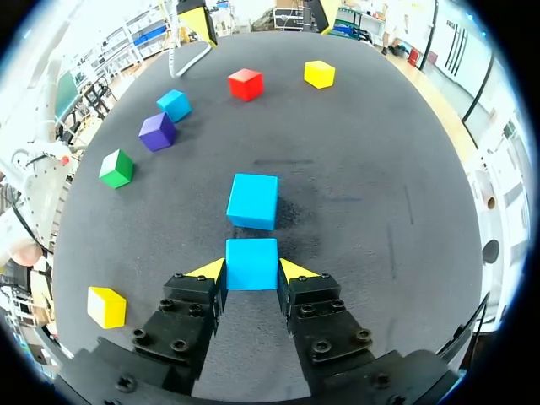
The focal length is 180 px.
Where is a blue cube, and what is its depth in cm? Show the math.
Location: (251, 261)
Opposite edges: (226, 264), (278, 264)
Size in the image = 278 − 226 = 52 px
True size ≈ 2.8 cm
Distance = focal length × true size ÷ size in the image = 180 × 2.8 ÷ 52 = 9.7 cm
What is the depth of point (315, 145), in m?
0.160
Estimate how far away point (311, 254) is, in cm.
12.1
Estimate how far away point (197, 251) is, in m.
0.130
